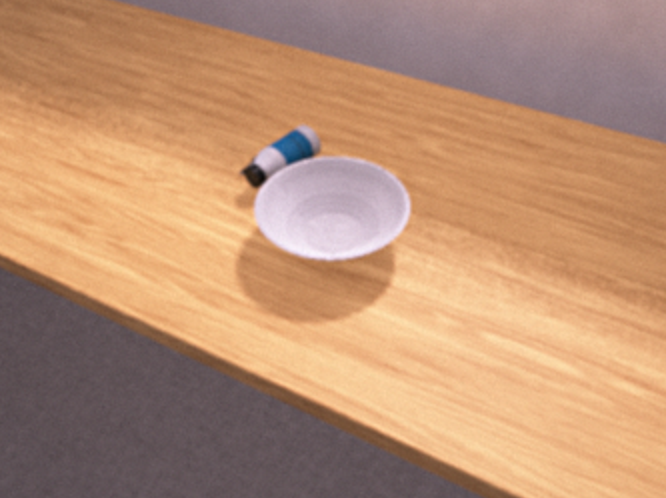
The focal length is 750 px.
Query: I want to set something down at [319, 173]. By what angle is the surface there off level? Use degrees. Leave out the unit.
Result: 47
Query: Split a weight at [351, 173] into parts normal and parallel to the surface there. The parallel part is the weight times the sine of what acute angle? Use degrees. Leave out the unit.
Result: 47
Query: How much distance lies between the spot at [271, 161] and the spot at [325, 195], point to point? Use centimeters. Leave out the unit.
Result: 8.6
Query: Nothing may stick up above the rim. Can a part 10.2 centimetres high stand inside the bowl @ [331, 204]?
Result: no
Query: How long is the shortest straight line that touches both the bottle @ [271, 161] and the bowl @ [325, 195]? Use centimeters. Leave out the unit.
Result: 3.0
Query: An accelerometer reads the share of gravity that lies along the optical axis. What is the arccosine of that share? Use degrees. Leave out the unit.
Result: 45
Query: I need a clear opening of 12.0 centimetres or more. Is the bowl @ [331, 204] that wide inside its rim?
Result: yes
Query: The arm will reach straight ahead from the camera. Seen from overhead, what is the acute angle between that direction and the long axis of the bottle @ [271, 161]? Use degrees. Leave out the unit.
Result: 43
